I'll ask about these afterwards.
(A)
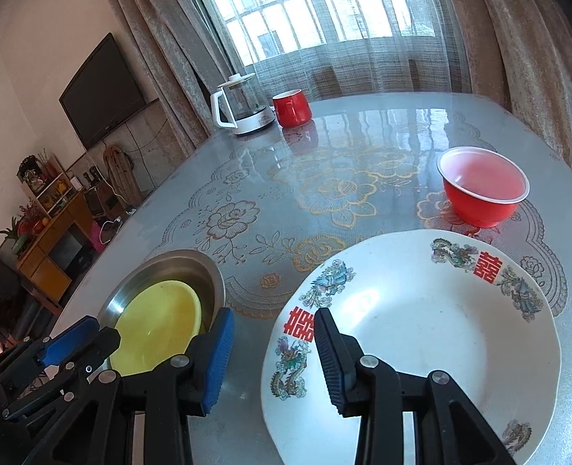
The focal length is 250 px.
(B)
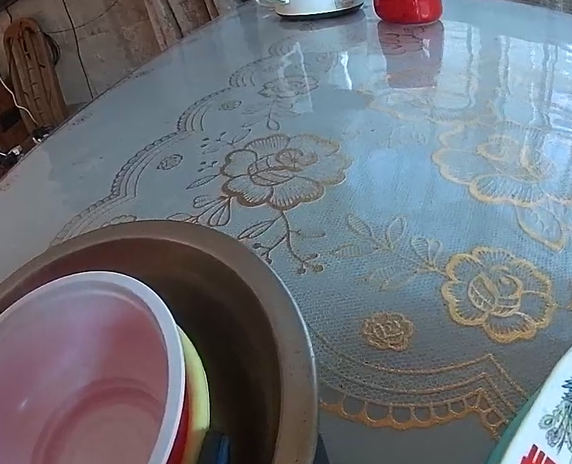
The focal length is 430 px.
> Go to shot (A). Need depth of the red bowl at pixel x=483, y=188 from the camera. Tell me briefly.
Close to 9.4 inches.
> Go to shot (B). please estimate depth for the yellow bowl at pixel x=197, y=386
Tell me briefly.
The yellow bowl at pixel x=197, y=386 sits about 4.3 inches away.
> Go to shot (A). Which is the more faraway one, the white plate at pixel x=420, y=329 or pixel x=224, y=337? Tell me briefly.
It would be the white plate at pixel x=420, y=329.
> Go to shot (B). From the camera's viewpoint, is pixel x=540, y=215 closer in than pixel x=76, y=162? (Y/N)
Y
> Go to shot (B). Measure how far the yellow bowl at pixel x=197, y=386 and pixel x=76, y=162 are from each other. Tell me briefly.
Straight line: 13.5 inches.
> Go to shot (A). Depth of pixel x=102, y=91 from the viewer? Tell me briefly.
Roughly 45.1 inches from the viewpoint.
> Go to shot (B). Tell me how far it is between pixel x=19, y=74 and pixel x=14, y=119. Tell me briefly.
Around 11.2 inches, point to point.
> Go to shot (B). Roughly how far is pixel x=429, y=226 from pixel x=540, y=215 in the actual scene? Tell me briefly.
roughly 2.7 inches
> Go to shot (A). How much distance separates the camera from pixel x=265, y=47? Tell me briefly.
Somewhere near 36.8 inches.
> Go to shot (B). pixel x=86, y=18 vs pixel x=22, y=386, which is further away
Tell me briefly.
Farther: pixel x=86, y=18
